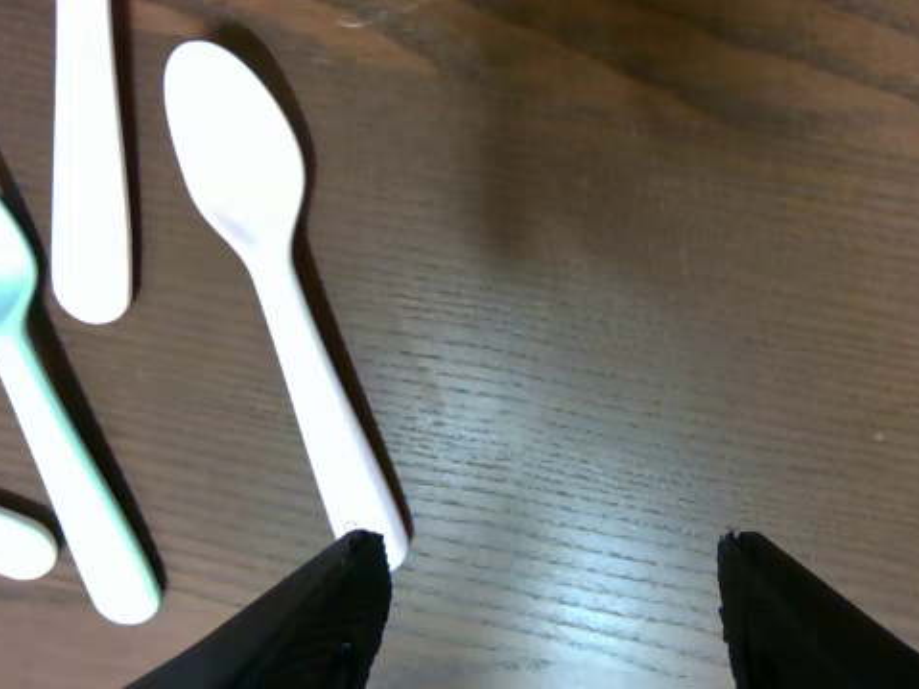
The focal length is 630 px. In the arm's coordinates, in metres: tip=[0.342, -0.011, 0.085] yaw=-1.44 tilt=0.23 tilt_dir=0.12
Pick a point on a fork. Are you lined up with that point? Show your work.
Fork: at (23, 363)
Going straight down, the gripper lands at: (542, 385)
Offset right in the image ≈ -0.155 m
Offset up in the image ≈ 0.006 m
Image right, in the arm's axes = (cos(yaw), sin(yaw)) = (cos(-1.44), sin(-1.44)) = (0.130, -0.991)
Image up, in the arm's axes = (-sin(yaw), cos(yaw)) = (0.991, 0.130)
Move = offset right × image right + offset up × image up = -0.155 × (0.130, -0.991) + 0.006 × (0.991, 0.130) = (-0.014, 0.154) m
Goal = tip + move = (0.342, -0.011) + (-0.014, 0.154) = (0.328, 0.143) m
Length of the move = √((-0.014)² + 0.154²) = 0.155 m
Lined up (within 0.02 m)? 0.155 ≥ 0.02, so no
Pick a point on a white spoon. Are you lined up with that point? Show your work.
White spoon: at (292, 304)
Going straight down, the gripper lands at: (542, 385)
Offset right in the image ≈ -0.072 m
Offset up in the image ≈ 0.025 m
Image right, in the arm's axes = (cos(yaw), sin(yaw)) = (cos(-1.44), sin(-1.44)) = (0.130, -0.991)
Image up, in the arm's axes = (-sin(yaw), cos(yaw)) = (0.991, 0.130)
Move = offset right × image right + offset up × image up = -0.072 × (0.130, -0.991) + 0.025 × (0.991, 0.130) = (0.015, 0.075) m
Goal = tip + move = (0.342, -0.011) + (0.015, 0.075) = (0.357, 0.064) m
Length of the move = √(0.015² + 0.075²) = 0.076 m
Lined up (within 0.02 m)? 0.076 ≥ 0.02, so no
